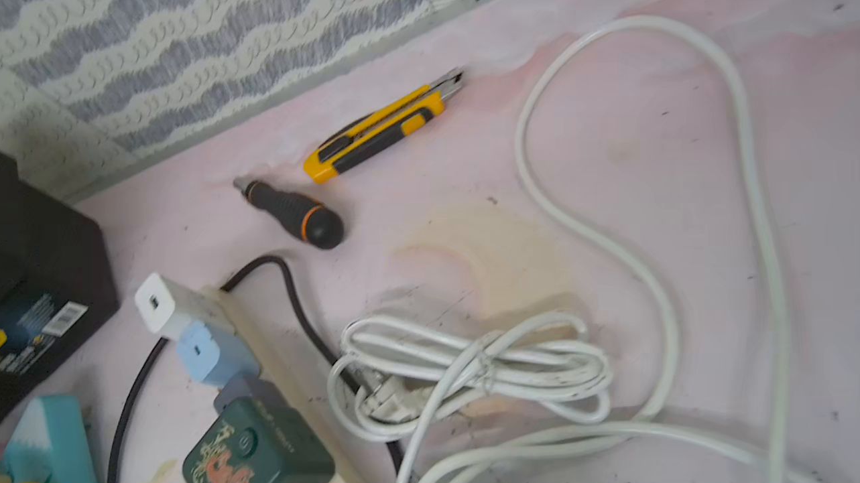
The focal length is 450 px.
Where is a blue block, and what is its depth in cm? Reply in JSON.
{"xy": [214, 353], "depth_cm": 30.6}
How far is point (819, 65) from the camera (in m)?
0.27
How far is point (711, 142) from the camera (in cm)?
28.7
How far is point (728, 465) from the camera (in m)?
0.23
